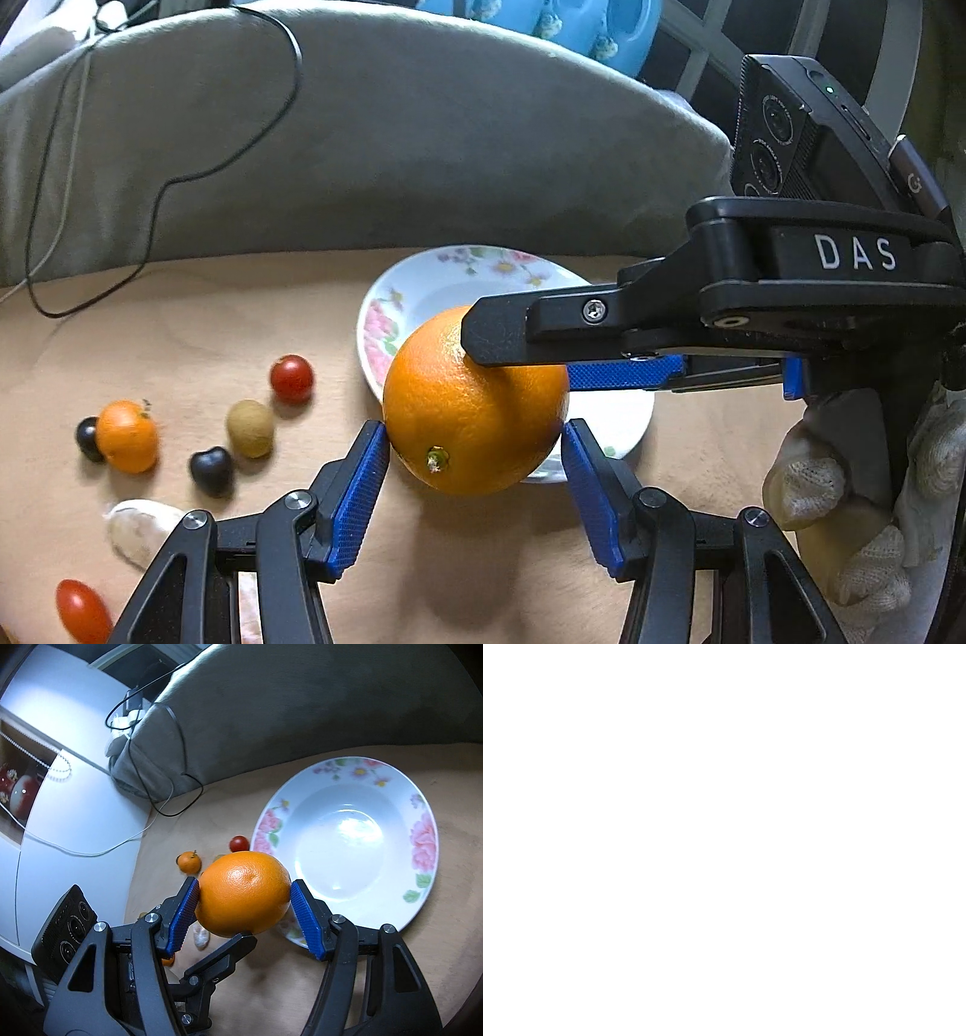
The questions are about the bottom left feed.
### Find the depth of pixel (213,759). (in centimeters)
~28.7 cm

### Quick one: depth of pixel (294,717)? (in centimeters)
~17.2 cm

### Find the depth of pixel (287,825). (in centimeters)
~19.5 cm

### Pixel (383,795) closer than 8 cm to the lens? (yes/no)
no

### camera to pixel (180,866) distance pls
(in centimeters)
~27.3 cm

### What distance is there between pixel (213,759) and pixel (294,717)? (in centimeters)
~15.6 cm

